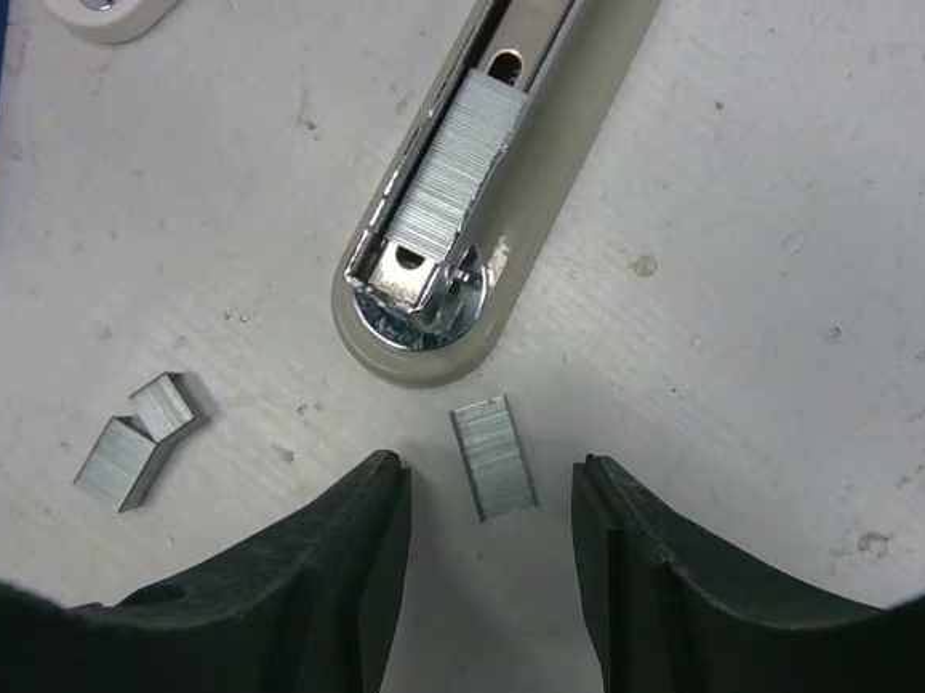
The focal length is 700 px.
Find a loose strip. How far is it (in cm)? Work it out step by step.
Pixel: (492, 458)
Edges: (476, 403), (508, 511)
Size in pixels = sqrt((508 - 476)**2 + (511 - 403)**2) = 113 px
True size ~ 2.5 cm
Depth = focal length * true size / size in pixels = 700 * 2.5 / 113 = 15.5 cm
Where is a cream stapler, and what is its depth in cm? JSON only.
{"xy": [423, 344], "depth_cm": 14.5}
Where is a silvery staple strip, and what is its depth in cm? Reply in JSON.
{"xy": [460, 160], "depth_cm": 12.6}
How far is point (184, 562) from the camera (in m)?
0.156
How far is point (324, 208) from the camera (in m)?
0.156
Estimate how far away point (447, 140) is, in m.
0.126
